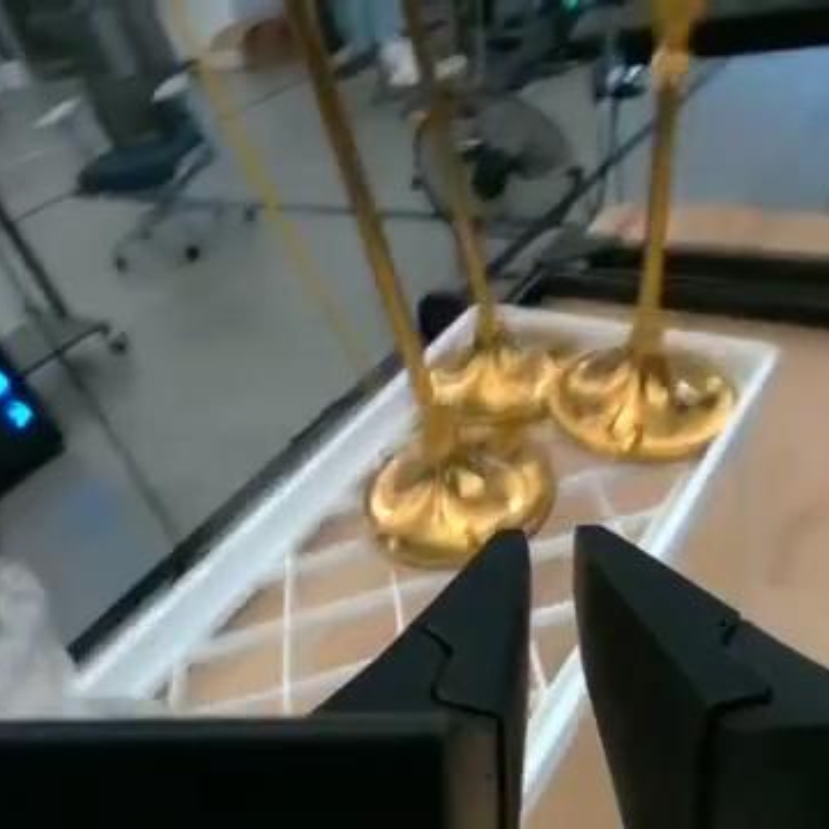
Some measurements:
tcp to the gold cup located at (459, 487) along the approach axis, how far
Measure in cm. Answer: 11.9 cm
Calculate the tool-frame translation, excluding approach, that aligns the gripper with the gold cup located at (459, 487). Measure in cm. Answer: left by 1.5 cm; down by 4.5 cm
